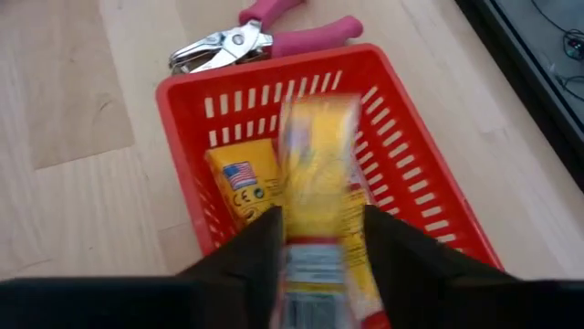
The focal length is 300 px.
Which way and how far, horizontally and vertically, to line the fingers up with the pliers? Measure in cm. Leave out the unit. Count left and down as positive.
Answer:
+4.4, -6.1
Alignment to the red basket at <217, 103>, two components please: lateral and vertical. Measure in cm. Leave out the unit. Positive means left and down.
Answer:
+4.5, -3.4
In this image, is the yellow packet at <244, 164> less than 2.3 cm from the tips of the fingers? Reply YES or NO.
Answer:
NO
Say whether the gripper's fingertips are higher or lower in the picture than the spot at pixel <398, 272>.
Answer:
higher
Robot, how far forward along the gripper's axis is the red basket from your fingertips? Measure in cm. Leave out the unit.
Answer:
4.2
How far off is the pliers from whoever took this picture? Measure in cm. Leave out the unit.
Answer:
18.6
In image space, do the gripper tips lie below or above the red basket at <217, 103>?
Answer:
below
